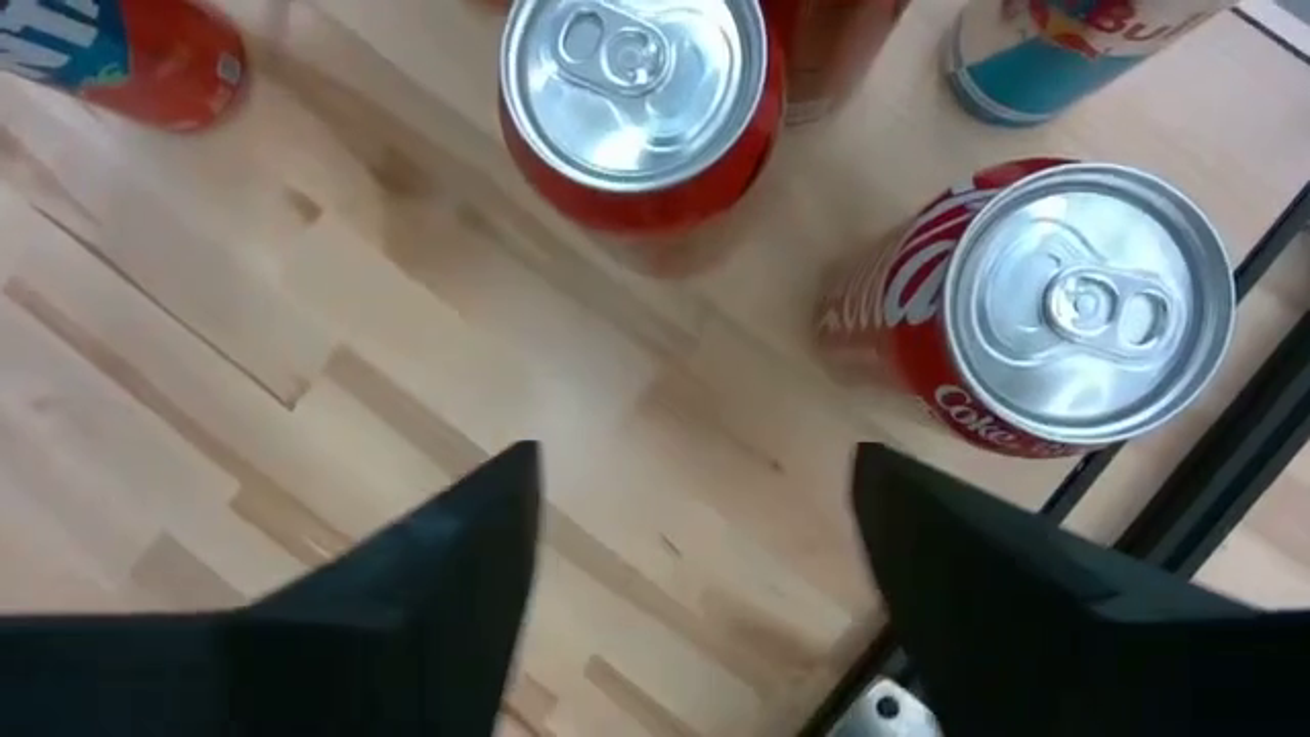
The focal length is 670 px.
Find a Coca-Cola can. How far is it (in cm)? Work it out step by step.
Pixel: (1038, 314)
Edge pixels: (964, 436), (1107, 164)
Span in pixels = sqrt((1107 - 964)**2 + (436 - 164)**2) = 307 px
True span ~ 5.9 cm
Depth = focal length * true span / span in pixels = 670 * 5.9 / 307 = 12.9 cm
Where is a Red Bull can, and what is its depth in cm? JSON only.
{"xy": [1034, 52], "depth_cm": 19.3}
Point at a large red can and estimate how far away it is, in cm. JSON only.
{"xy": [639, 80], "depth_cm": 13.4}
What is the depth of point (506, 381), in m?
0.31
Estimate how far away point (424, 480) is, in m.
0.31
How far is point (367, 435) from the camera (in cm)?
31.5
